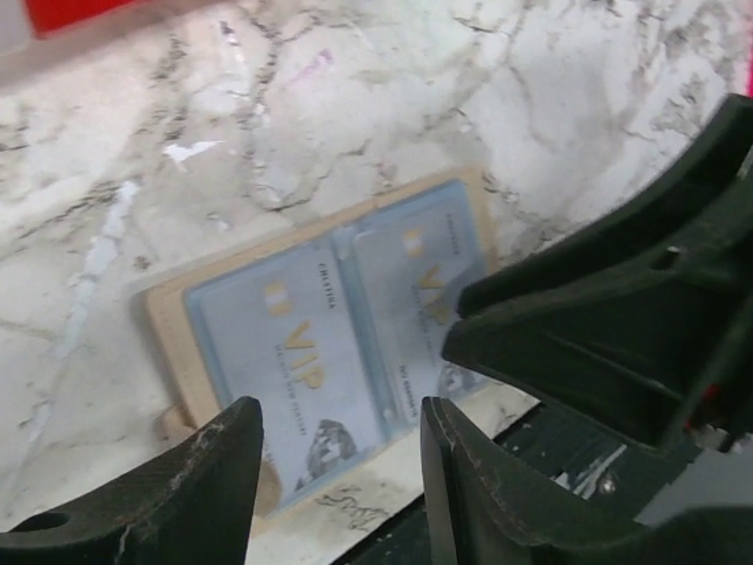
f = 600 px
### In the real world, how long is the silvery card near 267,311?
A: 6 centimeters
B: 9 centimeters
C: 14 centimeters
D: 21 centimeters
B

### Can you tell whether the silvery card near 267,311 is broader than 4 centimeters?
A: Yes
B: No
A

